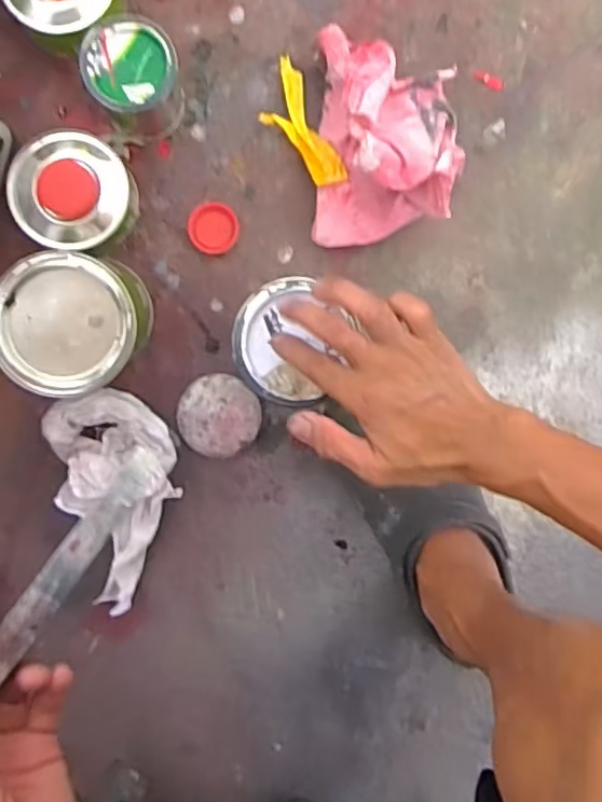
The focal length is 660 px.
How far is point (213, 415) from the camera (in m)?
0.62
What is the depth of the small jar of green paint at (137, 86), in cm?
56.7
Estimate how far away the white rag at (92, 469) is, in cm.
60.9
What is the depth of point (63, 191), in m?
0.54
